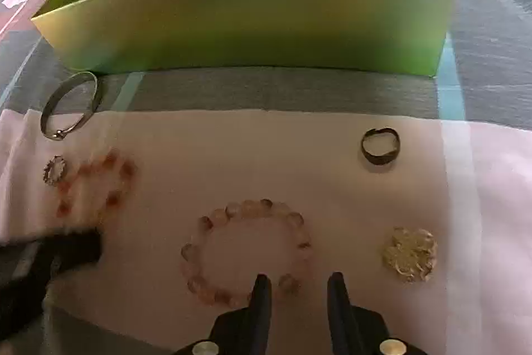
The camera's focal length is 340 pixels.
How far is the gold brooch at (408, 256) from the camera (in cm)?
15.1
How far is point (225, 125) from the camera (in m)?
0.187
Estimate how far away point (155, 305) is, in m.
0.148
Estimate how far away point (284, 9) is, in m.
0.158
